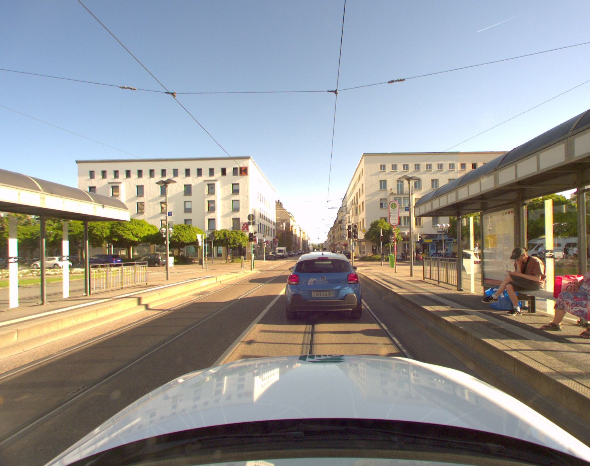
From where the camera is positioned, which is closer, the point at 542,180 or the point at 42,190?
the point at 542,180

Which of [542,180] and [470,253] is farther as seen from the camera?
[470,253]

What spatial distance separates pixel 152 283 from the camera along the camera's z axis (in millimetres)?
12601

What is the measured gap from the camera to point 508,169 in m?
4.00

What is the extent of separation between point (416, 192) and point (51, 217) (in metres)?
48.2

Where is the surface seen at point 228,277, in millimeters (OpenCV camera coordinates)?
(-3544, 2424, 15485)

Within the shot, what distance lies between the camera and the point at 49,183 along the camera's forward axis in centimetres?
676

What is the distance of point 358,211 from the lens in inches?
2184

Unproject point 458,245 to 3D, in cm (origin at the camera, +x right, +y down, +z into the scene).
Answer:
(493, 37, 795)

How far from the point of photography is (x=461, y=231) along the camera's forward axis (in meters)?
7.90

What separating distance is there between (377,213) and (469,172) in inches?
1710

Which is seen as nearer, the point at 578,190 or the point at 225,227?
the point at 578,190

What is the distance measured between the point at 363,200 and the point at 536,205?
964 inches

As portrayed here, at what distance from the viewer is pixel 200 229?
5018cm

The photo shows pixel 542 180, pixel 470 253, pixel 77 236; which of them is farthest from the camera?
pixel 77 236

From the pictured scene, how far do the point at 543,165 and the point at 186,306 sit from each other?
8.42m

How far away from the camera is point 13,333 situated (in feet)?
16.0

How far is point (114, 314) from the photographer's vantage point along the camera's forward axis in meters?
6.79

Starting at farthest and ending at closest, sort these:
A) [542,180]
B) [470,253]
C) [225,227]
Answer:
1. [225,227]
2. [470,253]
3. [542,180]

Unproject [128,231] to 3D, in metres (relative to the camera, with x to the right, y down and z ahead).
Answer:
(-21.43, -0.03, 38.34)

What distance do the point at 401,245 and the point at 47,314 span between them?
4692cm

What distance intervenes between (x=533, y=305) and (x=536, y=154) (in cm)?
314

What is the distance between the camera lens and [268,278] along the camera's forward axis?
15.9m
